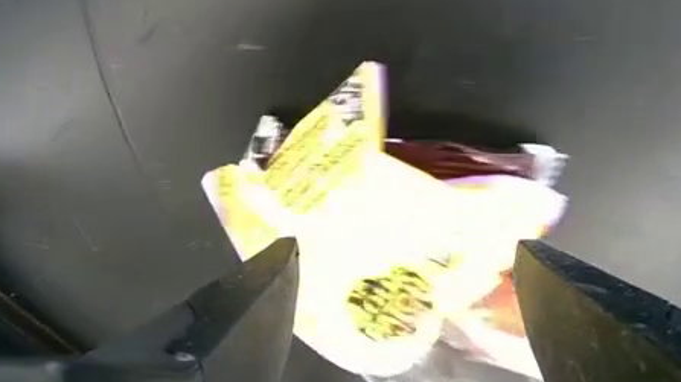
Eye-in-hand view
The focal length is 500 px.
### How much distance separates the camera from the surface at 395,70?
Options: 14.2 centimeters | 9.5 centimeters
14.2 centimeters

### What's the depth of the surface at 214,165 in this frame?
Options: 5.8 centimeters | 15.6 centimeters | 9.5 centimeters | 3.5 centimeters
15.6 centimeters

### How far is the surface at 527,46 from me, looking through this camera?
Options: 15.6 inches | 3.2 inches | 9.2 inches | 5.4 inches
5.4 inches

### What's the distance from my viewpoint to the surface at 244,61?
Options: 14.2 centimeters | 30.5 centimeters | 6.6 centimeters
14.2 centimeters

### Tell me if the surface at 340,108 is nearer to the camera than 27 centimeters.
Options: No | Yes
Yes

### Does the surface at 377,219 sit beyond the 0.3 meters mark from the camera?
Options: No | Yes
No

